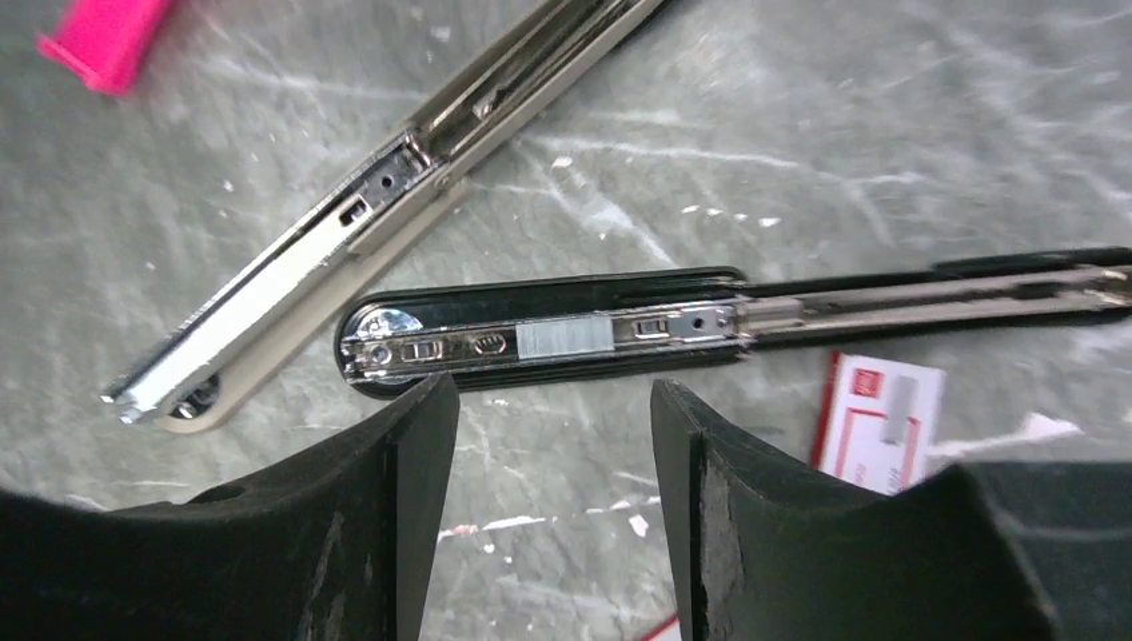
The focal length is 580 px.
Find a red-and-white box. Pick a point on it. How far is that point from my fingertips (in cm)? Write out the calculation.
Where the fingertips would meet: at (554, 390), depth ≈ 14.9 cm
Red-and-white box: at (883, 393), depth ≈ 21.5 cm
Forward = object depth - fingertip depth = 21.5 - 14.9 = 6.6 cm
Right of the fingertips ≈ 12.0 cm
Down from the fingertips ≈ 0.9 cm
Distance = sqrt(forward^2 + right^2 + down^2) = sqrt(6.6^2 + 12.0^2 + 0.9^2) = 13.7 cm
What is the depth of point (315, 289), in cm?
21.8
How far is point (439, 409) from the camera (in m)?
0.13
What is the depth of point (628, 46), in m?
0.22
